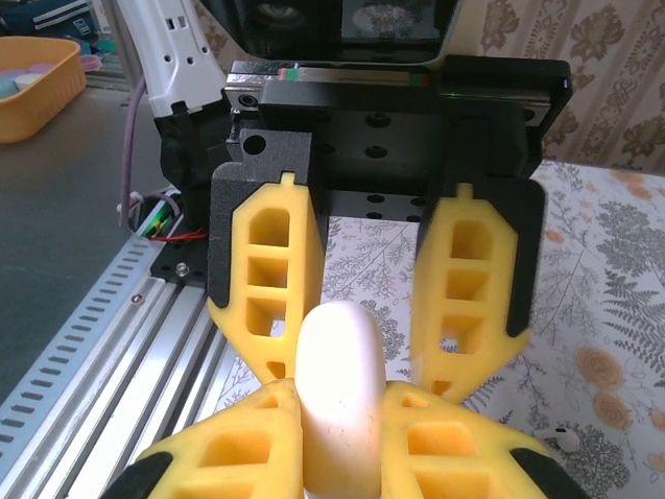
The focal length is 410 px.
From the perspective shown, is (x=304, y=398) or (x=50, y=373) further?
(x=50, y=373)

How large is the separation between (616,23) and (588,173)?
202 mm

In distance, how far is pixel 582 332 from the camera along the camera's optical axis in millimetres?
388

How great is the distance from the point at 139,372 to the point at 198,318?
6.9 cm

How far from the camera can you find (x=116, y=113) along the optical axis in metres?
0.66

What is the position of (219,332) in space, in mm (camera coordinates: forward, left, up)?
(381, 105, -78)

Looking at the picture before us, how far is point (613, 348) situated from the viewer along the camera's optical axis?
14.85 inches

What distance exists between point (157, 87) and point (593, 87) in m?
0.61

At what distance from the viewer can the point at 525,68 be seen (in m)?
0.11

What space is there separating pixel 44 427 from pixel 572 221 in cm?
58.5

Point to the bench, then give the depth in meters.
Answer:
[614,270], 0.449 meters

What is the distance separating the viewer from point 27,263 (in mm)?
423

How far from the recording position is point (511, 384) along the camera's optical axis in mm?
347

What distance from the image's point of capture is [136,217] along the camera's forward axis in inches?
19.03

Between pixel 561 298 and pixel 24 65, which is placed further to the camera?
pixel 24 65

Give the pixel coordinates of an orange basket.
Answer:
(40, 98)

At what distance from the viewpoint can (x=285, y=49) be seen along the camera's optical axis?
110 mm

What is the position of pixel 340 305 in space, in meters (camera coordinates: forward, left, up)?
(0.096, -0.002, -0.013)

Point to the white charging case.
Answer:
[337,349]

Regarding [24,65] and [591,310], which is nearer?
[591,310]
